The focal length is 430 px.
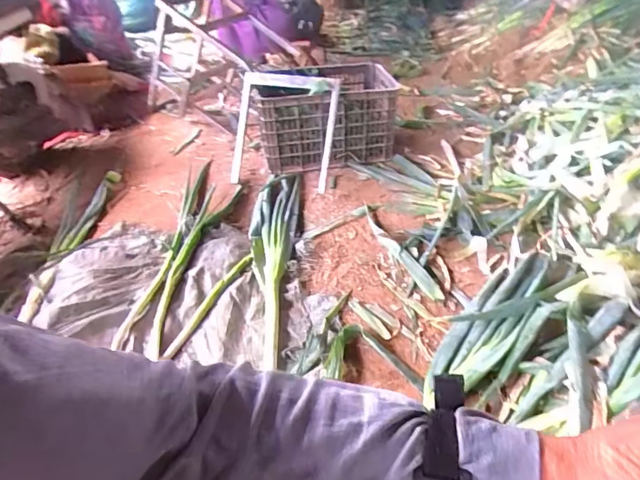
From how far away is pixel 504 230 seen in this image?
1309 millimetres

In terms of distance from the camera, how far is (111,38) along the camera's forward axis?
214.3cm

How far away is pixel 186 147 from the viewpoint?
175.1 centimetres

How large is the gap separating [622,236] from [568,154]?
379mm

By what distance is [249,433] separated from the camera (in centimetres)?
29.0

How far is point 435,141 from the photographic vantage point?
183.5 cm

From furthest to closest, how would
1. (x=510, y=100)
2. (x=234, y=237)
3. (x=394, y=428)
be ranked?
(x=510, y=100) > (x=234, y=237) > (x=394, y=428)

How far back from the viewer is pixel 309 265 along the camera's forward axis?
1.230 meters

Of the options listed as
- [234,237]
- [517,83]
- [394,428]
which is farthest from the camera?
[517,83]

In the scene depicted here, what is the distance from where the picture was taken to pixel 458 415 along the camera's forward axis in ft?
0.939

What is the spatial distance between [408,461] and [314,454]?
0.061m

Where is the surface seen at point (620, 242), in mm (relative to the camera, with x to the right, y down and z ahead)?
(853, 7, 1148)

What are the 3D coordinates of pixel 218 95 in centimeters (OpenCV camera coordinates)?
(-49.4, -70.9, 212.9)

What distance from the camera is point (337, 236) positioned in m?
1.337

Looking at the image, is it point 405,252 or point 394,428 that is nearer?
point 394,428

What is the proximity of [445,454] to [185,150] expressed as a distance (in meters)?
1.680

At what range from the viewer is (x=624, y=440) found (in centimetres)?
23.8

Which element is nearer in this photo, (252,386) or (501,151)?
(252,386)

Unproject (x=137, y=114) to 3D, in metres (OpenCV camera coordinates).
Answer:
(-0.794, -0.549, 1.922)

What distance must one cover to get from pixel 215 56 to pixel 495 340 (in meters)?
1.958

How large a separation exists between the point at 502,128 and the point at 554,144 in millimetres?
268

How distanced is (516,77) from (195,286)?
201.6cm
